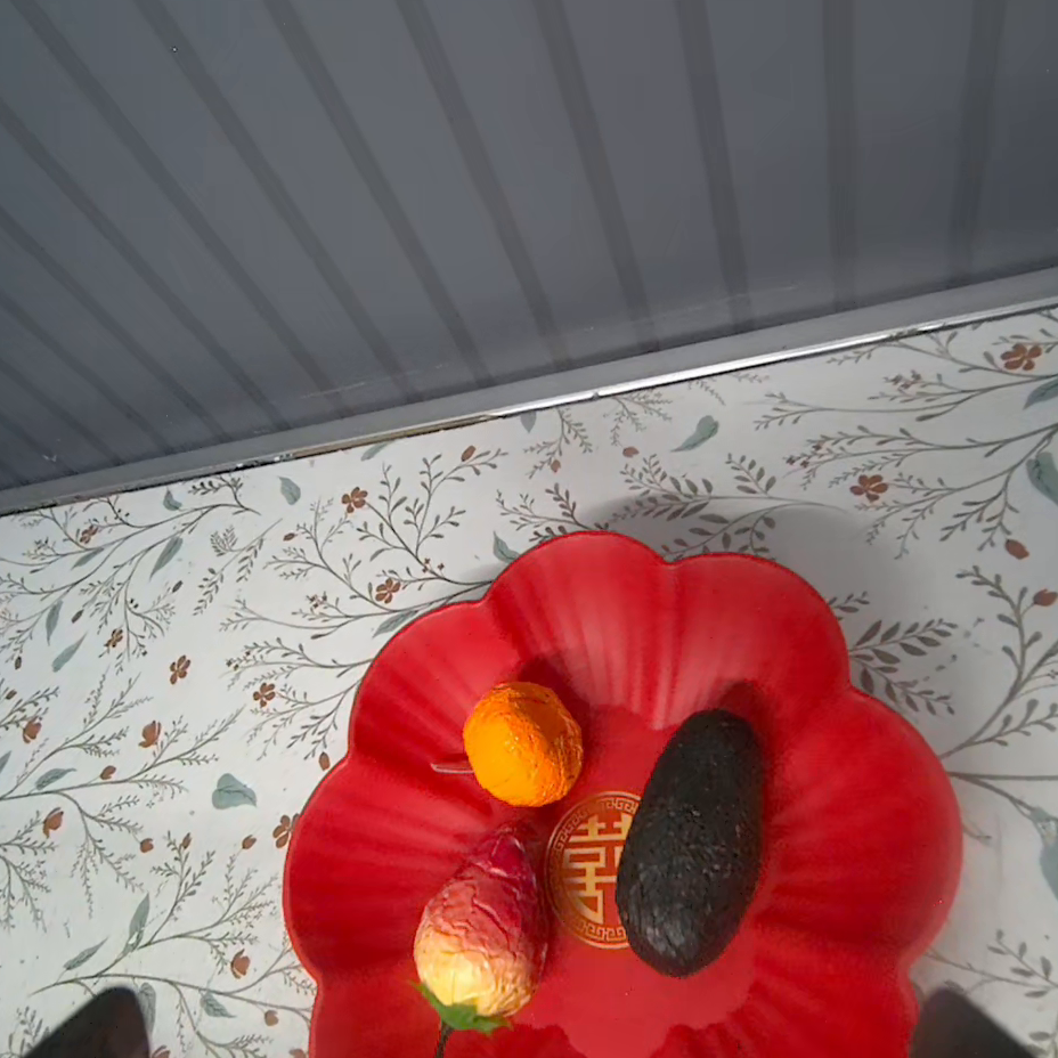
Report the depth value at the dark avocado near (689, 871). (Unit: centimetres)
26.4 cm.
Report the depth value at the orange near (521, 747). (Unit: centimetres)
31.4 cm.
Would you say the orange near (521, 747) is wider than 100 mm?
Nope.
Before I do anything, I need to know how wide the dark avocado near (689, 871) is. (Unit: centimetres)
4.7 cm.
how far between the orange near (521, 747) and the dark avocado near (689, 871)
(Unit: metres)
0.083 m.
